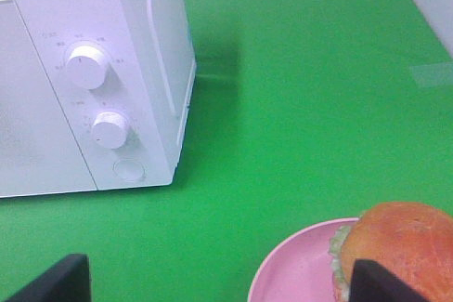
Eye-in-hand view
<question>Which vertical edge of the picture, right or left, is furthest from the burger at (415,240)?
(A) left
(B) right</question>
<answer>(A)</answer>
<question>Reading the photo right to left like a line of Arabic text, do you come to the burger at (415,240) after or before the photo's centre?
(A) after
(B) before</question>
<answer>(B)</answer>
